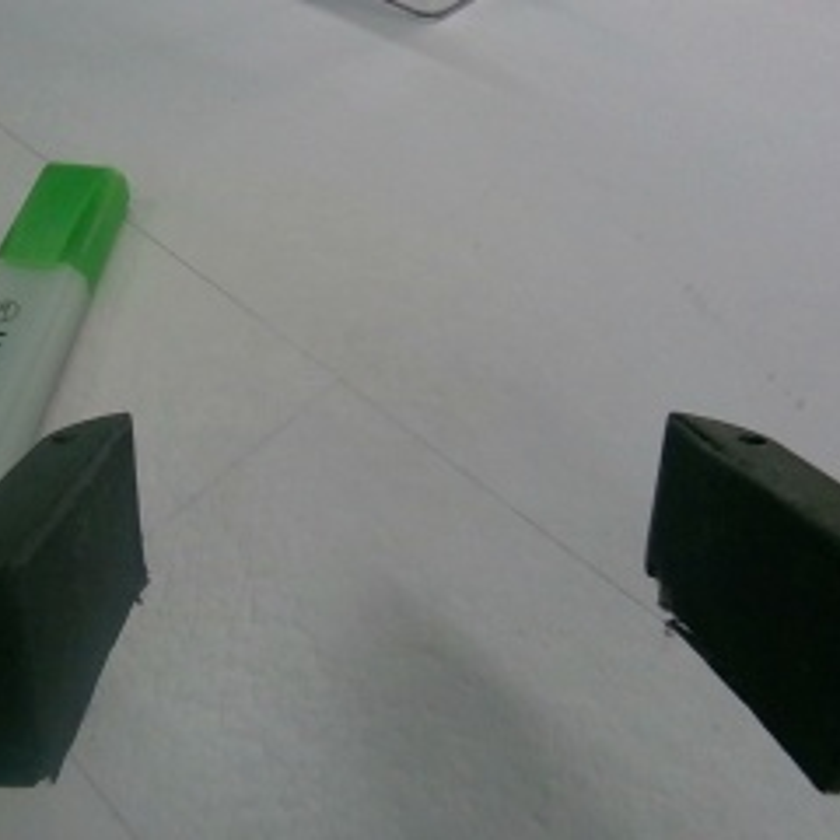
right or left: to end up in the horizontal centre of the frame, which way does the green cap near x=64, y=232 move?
right
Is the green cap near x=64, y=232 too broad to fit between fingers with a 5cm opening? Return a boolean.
false
